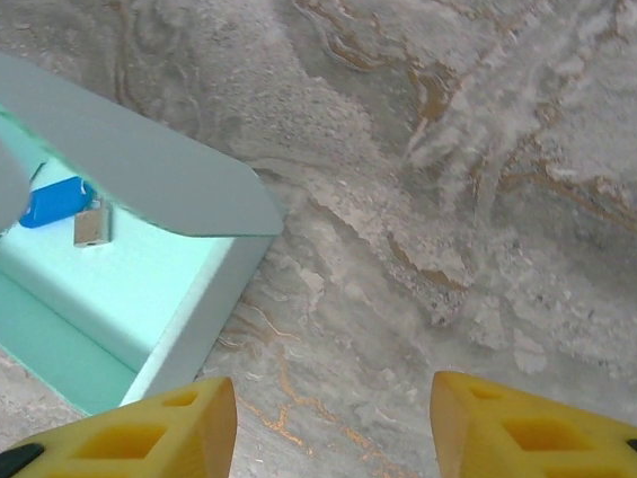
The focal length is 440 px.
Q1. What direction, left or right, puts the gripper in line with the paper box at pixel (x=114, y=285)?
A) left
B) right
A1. A) left

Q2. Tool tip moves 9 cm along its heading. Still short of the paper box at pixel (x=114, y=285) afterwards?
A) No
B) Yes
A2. B) Yes

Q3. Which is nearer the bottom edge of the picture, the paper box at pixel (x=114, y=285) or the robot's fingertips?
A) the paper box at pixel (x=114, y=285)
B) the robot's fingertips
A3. B) the robot's fingertips

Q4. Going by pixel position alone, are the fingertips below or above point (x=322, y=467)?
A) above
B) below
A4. A) above

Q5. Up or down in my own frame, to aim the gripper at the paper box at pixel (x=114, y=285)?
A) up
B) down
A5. B) down

